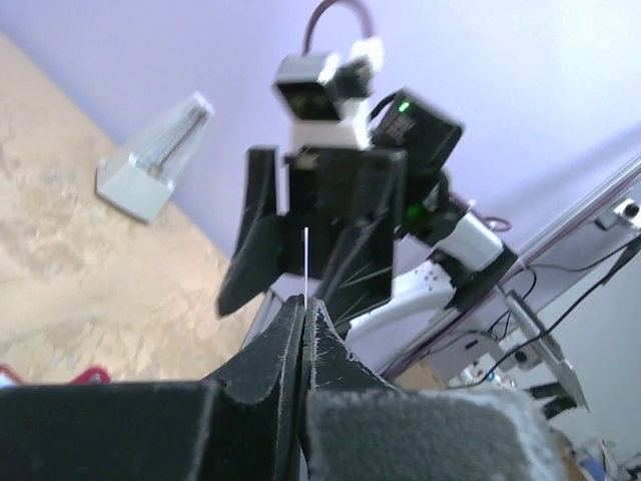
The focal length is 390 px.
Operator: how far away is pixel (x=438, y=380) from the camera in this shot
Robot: ~92.8 cm
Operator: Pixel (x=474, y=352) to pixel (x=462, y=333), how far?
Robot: ~9.1 cm
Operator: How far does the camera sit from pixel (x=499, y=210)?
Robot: ~76.4 cm
